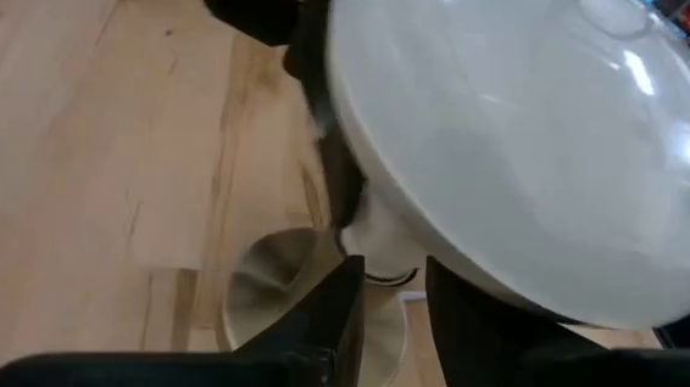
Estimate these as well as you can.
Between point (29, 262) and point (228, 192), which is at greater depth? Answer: Point (228, 192) is further away.
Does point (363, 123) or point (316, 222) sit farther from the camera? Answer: point (316, 222)
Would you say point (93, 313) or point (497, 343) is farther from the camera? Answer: point (93, 313)
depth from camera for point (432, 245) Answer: Estimated at 2.9 inches.
